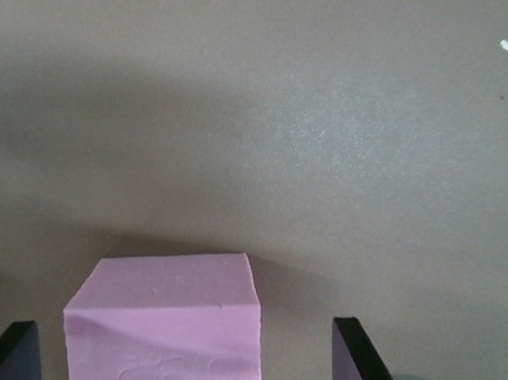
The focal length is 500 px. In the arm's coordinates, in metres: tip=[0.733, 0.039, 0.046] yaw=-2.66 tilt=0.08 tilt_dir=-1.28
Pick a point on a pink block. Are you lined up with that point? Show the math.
Pink block: at (162, 330)
Going straight down, the gripper lands at: (186, 328)
Offset right in the picture: about -0.007 m
Offset up in the picture: about 0.005 m
Picture right, in the arm's axes = (cos(yaw), sin(yaw)) = (cos(-2.66), sin(-2.66)) = (-0.886, -0.463)
Picture up, in the arm's axes = (-sin(yaw), cos(yaw)) = (0.463, -0.886)
Move = offset right * picture right + offset up * picture up = -0.007 * (-0.886, -0.463) + 0.005 * (0.463, -0.886) = (0.009, -0.001) m
New position = tip + move = (0.733, 0.039) + (0.009, -0.001) = (0.742, 0.038) m
Length of the move = sqrt(0.009^2 + (-0.001)^2) = 0.009 m
Lined up (within 0.02 m)? 0.009 < 0.02, so yes
